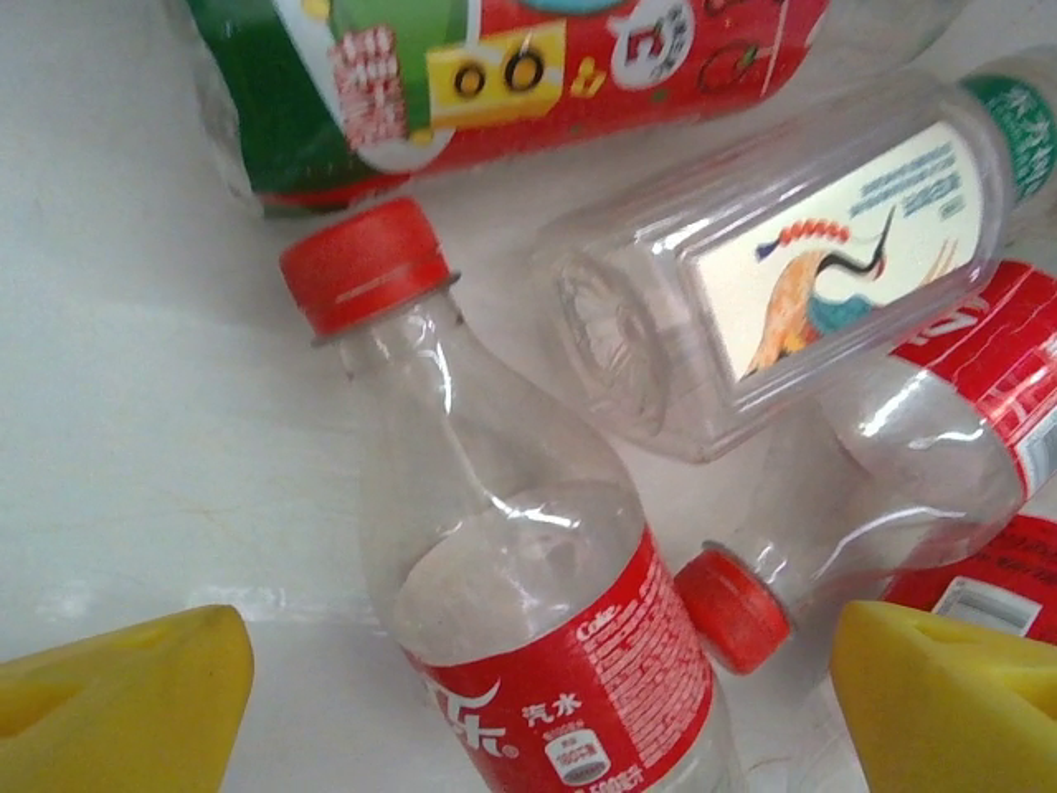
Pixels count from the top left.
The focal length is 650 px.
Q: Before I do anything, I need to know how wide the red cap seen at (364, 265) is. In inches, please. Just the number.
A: 0.7
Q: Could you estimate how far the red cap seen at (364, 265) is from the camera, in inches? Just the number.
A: 4.6
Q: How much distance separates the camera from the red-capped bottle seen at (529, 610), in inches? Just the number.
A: 4.7
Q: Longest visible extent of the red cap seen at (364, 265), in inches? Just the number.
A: 1.1
